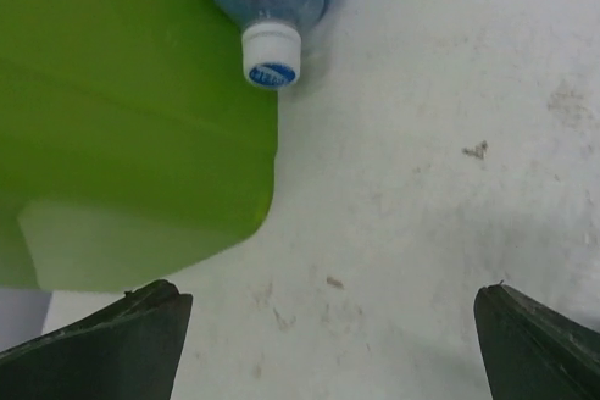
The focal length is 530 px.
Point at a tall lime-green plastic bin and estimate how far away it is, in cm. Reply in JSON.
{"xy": [53, 129], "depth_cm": 22.5}
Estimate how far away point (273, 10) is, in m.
0.278
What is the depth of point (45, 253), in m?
0.293
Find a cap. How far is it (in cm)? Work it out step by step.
Position in the image: (271, 39)
Edge pixels: (271, 21), (271, 88)
Span in pixels = 88 - 21 = 67 px
Physical span ~ 3.4 cm
Depth = focal length * physical span / span in pixels = 530 * 3.4 / 67 = 26.9 cm
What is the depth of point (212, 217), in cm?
28.5
